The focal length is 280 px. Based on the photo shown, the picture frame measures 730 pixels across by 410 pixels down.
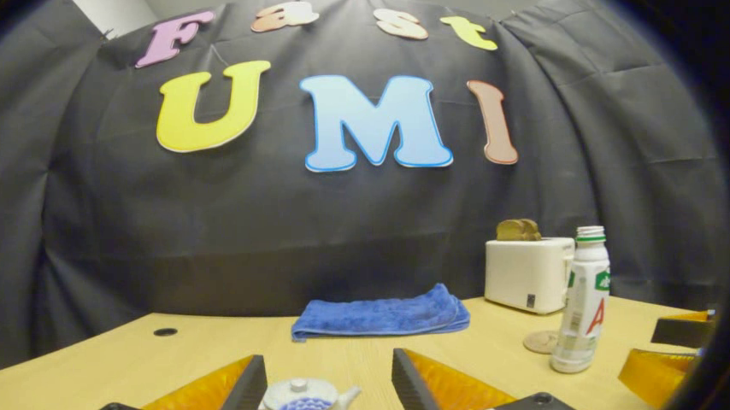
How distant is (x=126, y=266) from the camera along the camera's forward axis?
1.487 feet

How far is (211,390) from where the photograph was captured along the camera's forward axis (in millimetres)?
72

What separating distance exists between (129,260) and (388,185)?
63.8cm

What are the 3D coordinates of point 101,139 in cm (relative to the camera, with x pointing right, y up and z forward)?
(-64.1, 22.8, 42.9)

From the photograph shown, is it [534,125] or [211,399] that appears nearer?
[211,399]

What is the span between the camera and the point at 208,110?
49.7 cm

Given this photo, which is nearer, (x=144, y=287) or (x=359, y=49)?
(x=144, y=287)

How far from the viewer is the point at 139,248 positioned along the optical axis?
0.468 meters

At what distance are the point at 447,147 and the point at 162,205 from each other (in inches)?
25.44

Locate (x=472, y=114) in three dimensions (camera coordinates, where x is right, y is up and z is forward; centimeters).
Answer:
(26.8, 25.7, 60.4)

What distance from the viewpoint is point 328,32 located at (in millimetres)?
575

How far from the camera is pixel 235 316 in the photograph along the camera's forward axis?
475 mm

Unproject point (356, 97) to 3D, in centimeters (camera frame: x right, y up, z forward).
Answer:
(-1.1, 26.4, 55.1)

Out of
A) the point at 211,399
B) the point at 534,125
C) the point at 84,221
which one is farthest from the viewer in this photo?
the point at 534,125

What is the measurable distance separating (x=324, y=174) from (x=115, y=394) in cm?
54.1

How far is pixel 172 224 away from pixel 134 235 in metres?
0.121

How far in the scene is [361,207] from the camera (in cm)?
55.4

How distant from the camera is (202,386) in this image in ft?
0.241

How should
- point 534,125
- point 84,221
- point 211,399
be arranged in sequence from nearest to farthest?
point 211,399 → point 84,221 → point 534,125

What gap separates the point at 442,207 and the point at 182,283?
0.601 m

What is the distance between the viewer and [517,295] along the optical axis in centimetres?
45.7

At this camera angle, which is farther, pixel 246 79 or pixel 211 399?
pixel 246 79

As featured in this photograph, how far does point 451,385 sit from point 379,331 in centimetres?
33.6
